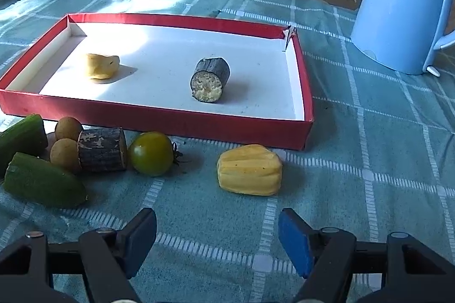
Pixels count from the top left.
If the blue kettle and the yellow chunk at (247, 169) traded places, would the yellow chunk then be on the right or left of the blue kettle in the photo?
Answer: right
After rotating the image 360 degrees, does the cucumber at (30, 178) appear to the left of the yellow chunk?
Answer: yes
Which way would you flick the blue kettle, right or left from the camera's view, to widen its gap to the cucumber?
Answer: right
If the camera were focused on the blue kettle, would switching to the cucumber mean focusing nearer?
Answer: yes
If depth is the z coordinate along the optical axis, pointing away from the lens, is the depth of the blue kettle lower than that of the cucumber?
Answer: no
Taking the top-left corner as the origin, which would have the maximum y pixel coordinate, the yellow chunk or the blue kettle?
Answer: the yellow chunk
